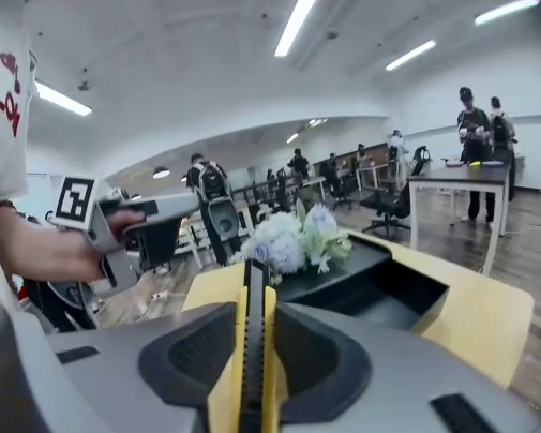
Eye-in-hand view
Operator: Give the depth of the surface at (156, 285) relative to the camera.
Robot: 6.3 feet
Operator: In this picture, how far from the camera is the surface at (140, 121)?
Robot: 7.8 feet
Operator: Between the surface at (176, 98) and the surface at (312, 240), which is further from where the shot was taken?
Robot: The surface at (176, 98)
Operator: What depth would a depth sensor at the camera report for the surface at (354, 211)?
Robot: 10.3 feet
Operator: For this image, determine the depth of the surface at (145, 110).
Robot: 7.8 feet
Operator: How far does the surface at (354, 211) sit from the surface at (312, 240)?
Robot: 10.8 feet
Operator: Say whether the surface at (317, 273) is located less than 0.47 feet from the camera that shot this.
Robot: No
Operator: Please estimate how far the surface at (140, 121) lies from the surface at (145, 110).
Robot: 0.8 feet
